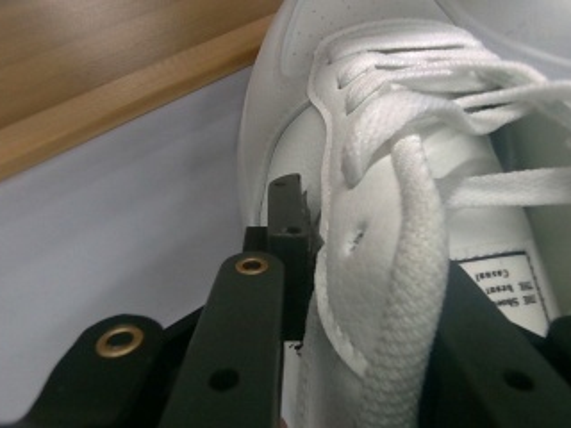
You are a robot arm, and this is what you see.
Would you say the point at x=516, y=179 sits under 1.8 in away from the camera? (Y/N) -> N
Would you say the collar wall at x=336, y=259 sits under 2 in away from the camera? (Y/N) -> N
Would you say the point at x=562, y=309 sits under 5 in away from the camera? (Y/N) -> Y
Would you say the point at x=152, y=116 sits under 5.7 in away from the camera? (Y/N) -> N
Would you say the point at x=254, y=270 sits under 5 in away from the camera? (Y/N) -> Y
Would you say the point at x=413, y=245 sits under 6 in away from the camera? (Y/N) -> Y
